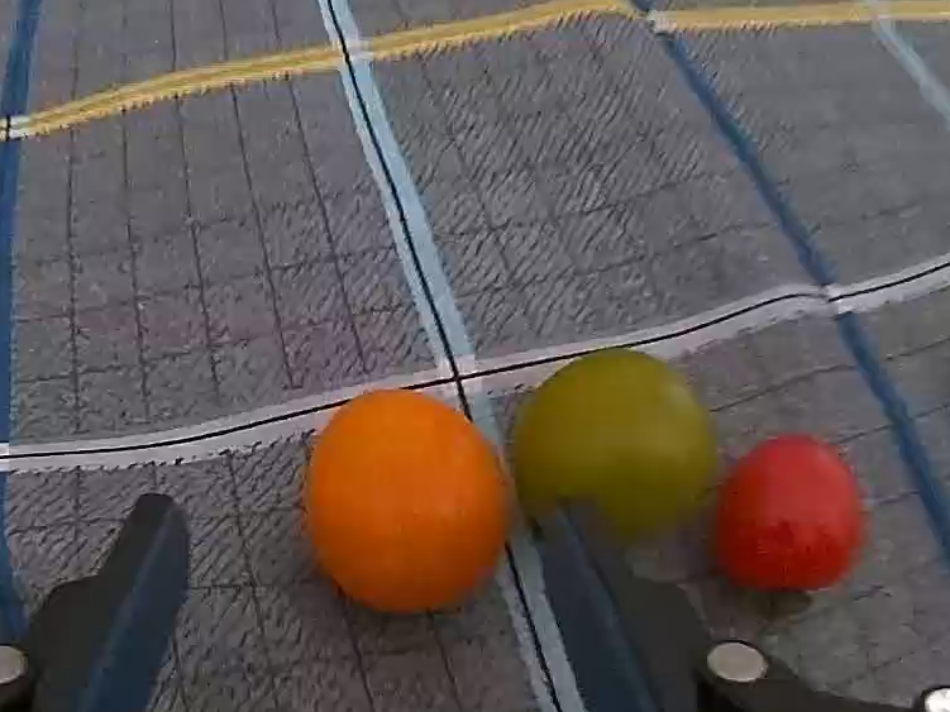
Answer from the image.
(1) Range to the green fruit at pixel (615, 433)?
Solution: About 12.7cm.
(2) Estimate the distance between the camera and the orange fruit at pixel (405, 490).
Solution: About 12.4cm.
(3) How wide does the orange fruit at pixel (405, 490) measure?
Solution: About 3.5cm.
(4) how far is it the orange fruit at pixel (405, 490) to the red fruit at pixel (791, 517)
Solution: About 7.1cm.
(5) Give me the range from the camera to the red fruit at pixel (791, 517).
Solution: About 12.3cm.
